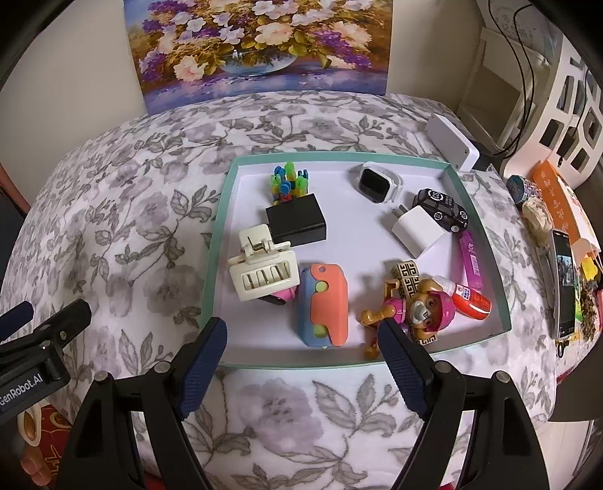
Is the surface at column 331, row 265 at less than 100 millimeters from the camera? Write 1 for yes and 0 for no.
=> 0
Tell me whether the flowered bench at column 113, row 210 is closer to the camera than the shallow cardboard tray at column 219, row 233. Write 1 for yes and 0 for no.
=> 0
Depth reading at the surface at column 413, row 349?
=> 80 millimeters.
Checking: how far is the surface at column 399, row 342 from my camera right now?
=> 87 millimeters.
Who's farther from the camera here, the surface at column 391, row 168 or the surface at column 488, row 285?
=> The surface at column 391, row 168.
